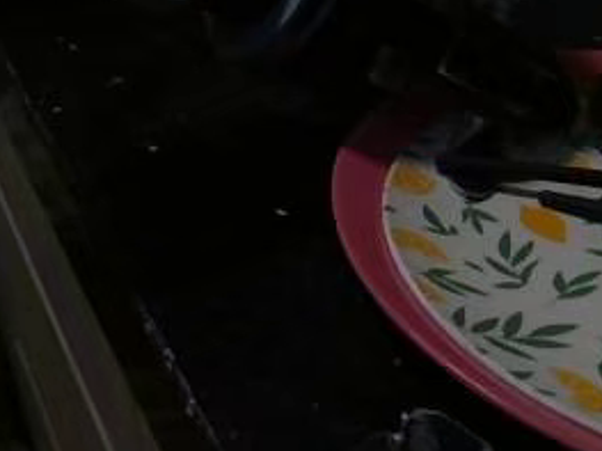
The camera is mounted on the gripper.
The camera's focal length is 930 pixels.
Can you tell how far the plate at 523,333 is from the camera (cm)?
22.7 centimetres or so.
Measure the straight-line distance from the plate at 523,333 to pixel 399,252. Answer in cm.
Roughly 3.9 centimetres in a straight line.
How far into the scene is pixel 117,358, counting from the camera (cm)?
24.8 centimetres from the camera.
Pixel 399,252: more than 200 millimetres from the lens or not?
yes
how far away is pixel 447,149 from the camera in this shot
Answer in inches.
Maybe 11.4 inches.
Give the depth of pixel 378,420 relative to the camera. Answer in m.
Maybe 0.218 metres.
